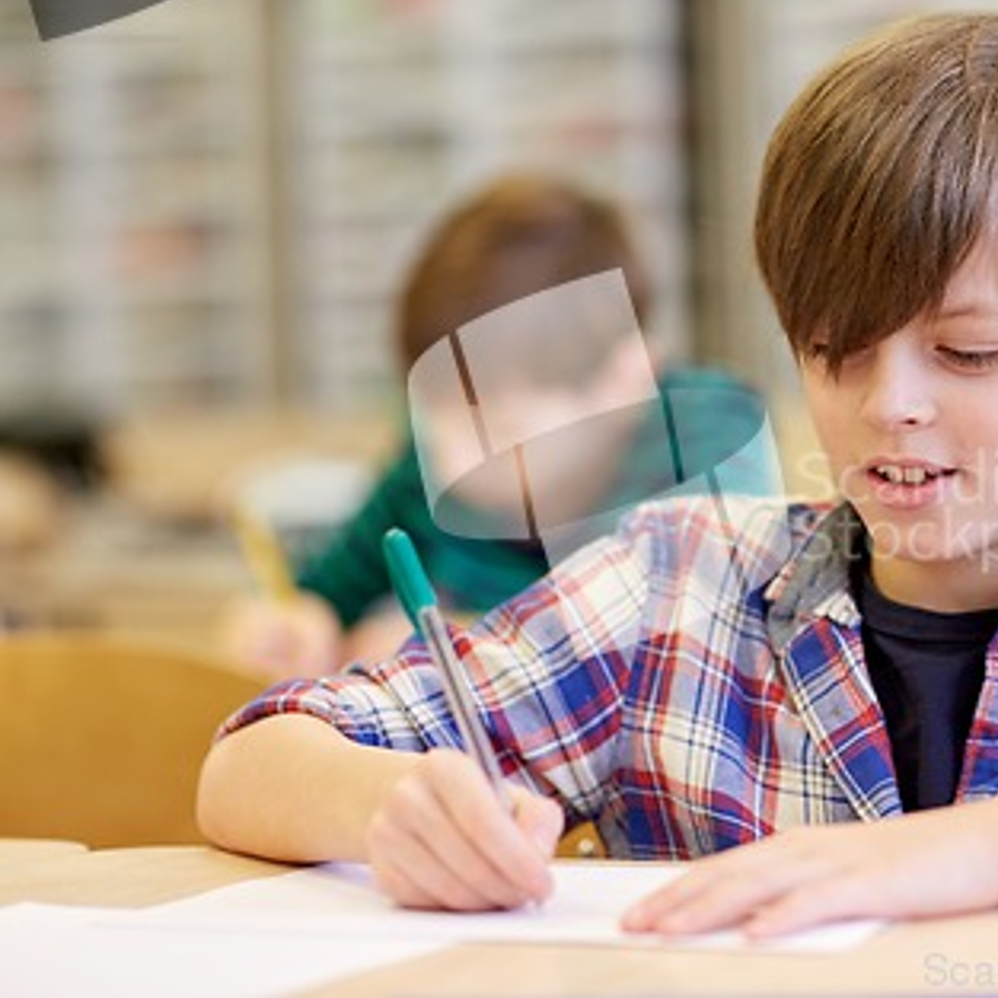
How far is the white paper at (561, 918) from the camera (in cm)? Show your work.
Edges: (170, 904), (882, 927)
Actual size ≈ 22.4 cm
Size in the image = √((882 − 170)² + (927 − 904)²) = 712 px
Focal length ≈ 3920 px
Depth = focal length × actual size ÷ size in the image = 3920 × 22.4 ÷ 712 = 123.3 cm
